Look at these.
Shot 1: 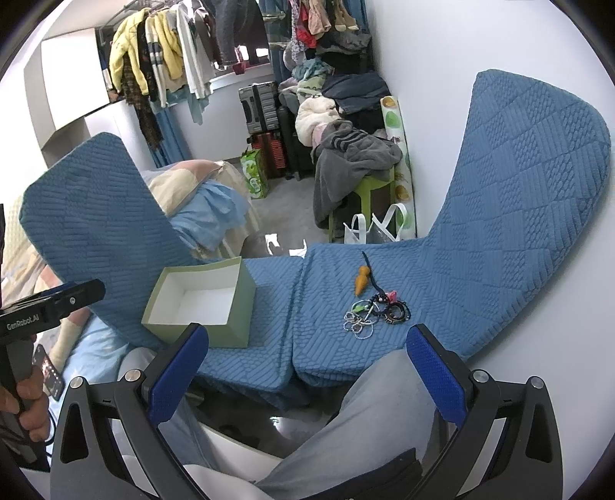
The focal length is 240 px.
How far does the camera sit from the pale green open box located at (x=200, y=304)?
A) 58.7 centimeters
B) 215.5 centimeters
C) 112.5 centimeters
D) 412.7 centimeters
A
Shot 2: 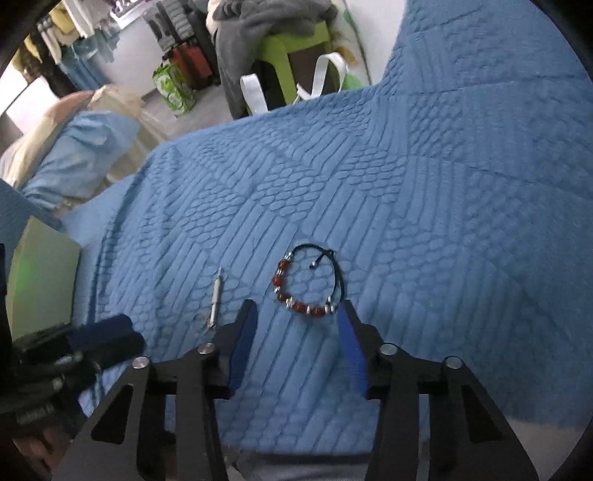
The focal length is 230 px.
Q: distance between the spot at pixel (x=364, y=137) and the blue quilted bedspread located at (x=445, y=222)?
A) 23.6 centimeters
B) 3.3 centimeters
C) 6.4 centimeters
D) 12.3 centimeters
D
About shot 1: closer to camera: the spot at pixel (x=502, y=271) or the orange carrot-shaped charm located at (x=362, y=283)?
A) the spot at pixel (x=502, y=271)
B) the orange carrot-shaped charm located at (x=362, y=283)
A
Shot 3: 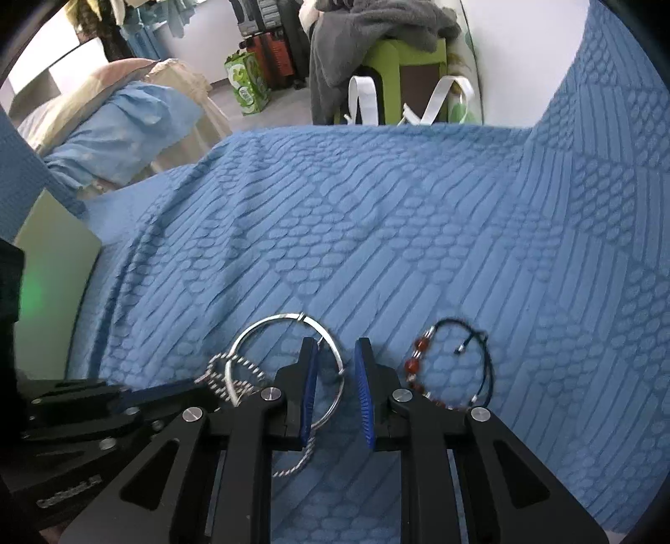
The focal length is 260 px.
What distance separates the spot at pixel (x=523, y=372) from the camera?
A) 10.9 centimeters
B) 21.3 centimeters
A
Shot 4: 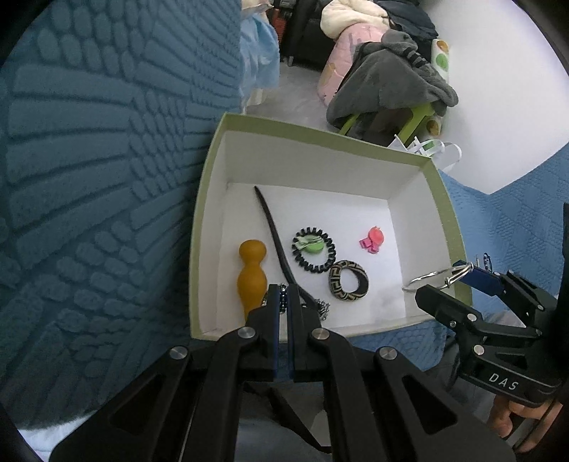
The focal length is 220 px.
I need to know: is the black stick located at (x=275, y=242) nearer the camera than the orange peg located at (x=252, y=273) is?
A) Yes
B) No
B
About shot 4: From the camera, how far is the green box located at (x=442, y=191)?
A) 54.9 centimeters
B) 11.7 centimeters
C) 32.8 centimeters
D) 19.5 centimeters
D
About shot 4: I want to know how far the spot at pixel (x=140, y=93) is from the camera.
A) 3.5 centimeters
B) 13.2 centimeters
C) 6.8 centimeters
C
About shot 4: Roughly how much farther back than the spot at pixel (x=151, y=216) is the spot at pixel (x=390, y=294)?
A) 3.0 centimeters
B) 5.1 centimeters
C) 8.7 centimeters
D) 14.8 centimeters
D
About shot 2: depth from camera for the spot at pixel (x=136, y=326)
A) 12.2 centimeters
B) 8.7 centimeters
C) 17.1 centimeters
C
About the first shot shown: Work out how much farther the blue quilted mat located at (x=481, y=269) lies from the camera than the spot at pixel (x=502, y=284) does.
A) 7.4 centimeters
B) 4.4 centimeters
A
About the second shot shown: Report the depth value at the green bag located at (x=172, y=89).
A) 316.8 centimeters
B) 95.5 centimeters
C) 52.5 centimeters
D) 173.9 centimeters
B
